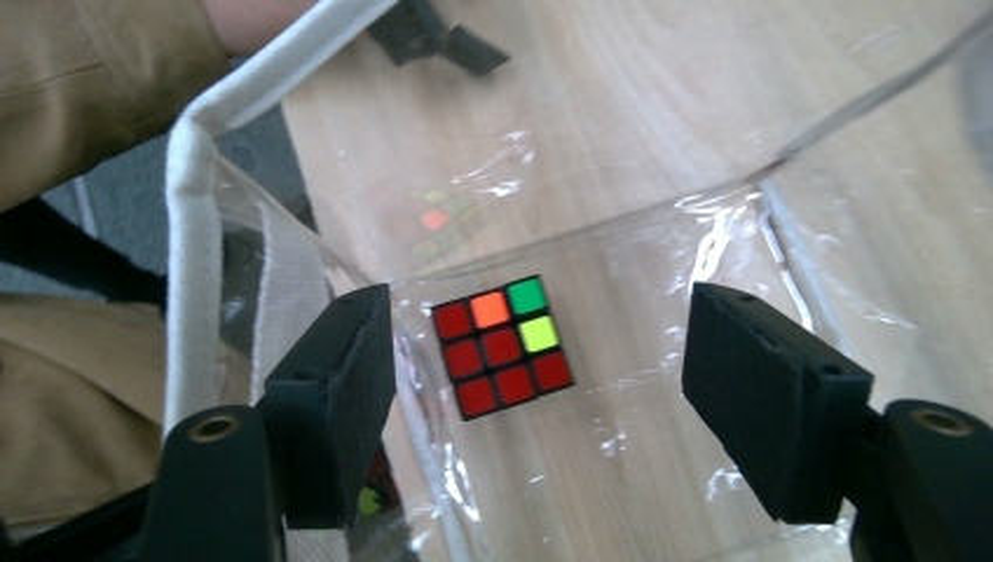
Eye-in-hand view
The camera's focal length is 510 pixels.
<question>Depth of the scrambled puzzle cube from the viewer, in centimeters? No need to be exact. Don't use digits.</question>
<answer>twenty-four centimetres</answer>
<question>Give me the width of the scrambled puzzle cube, please. [centimeters] No need to be exact. Don't use digits.</question>
<answer>six centimetres</answer>
